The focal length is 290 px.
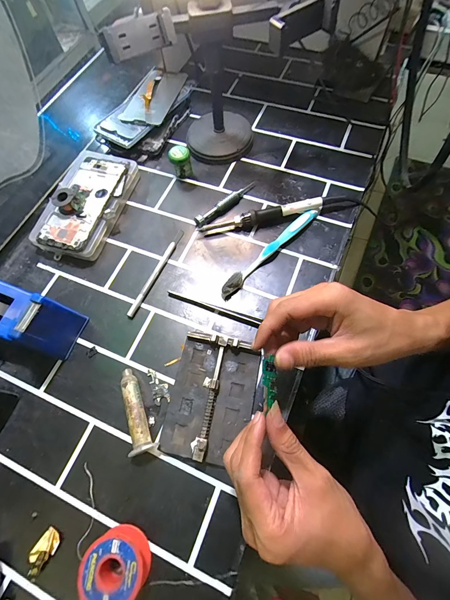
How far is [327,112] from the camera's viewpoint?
48.8 cm

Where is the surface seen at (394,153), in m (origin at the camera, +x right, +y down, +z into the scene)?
(0.895, -0.772, 1.515)

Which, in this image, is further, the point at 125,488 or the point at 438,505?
the point at 125,488

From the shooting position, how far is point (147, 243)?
406mm

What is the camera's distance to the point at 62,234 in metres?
0.390

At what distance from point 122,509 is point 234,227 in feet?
1.153

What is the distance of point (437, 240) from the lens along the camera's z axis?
128.0cm

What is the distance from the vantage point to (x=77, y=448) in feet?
1.002

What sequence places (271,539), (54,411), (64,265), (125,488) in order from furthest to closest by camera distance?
(64,265), (54,411), (125,488), (271,539)

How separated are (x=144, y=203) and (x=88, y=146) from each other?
0.137 meters

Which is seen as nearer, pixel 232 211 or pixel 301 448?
pixel 301 448

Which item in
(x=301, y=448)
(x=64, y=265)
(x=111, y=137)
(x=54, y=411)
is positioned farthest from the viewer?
(x=111, y=137)

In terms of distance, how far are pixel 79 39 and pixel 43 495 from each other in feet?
6.167

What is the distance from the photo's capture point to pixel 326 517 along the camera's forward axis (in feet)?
0.636

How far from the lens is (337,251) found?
1.265 ft

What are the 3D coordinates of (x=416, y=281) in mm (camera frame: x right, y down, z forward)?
(818, -80, 1225)

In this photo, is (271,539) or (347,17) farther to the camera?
(347,17)

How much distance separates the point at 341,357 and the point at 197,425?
0.549 ft

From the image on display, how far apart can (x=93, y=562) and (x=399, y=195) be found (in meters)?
1.639

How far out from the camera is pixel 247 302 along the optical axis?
0.362 meters

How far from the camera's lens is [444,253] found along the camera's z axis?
49.10 inches

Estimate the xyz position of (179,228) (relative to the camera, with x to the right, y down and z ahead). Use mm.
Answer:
(-65, -104, 414)

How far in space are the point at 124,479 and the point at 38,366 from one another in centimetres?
16.8
